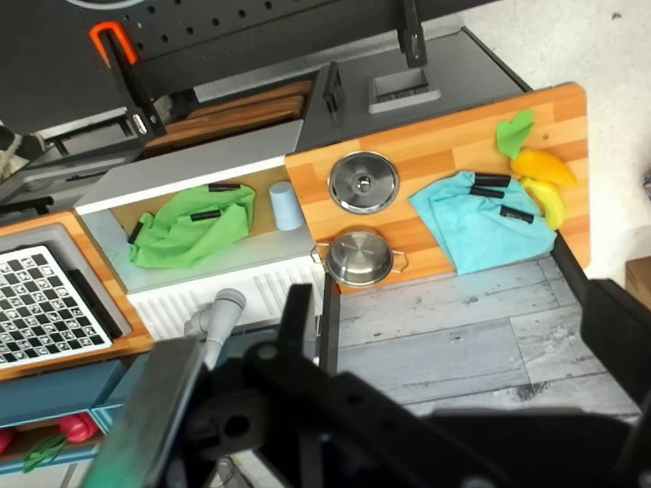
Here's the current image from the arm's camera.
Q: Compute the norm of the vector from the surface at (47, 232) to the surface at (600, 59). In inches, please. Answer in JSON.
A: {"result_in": 46.7}
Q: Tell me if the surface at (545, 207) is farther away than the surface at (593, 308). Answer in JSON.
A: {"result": true}
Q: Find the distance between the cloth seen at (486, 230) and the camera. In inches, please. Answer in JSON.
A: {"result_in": 27.1}
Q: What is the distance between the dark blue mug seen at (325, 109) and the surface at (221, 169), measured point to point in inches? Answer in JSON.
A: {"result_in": null}
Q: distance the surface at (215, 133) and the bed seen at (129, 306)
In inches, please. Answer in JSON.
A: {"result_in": null}
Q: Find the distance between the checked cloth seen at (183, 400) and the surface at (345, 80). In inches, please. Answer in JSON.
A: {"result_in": null}
